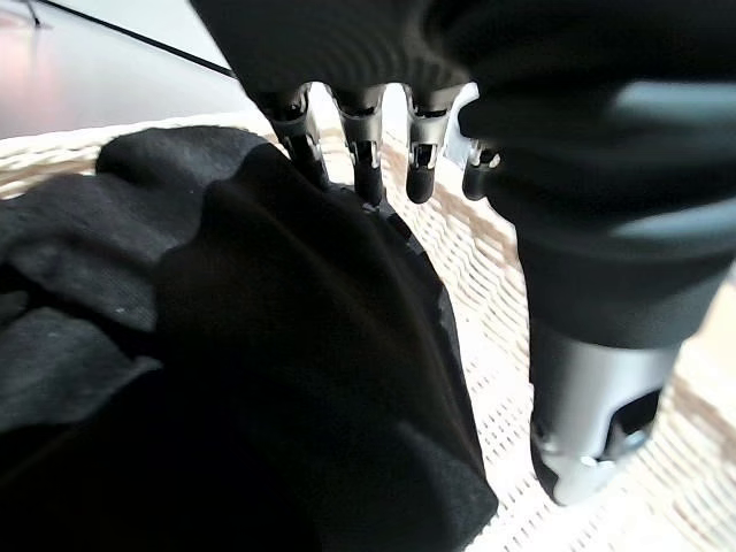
the spot at <455, 522> distance from viewpoint: 3 inches.
the spot at <242, 81> depth from viewpoint: 4 inches.
direct distance the spot at <469, 466>–the spot at <661, 462>: 7 inches.
viewer distance to the spot at <117, 388>: 4 inches.
the spot at <661, 462> depth beyond the spot at <469, 466>: 4 inches.
camera-to-spot at <20, 268> distance: 4 inches.
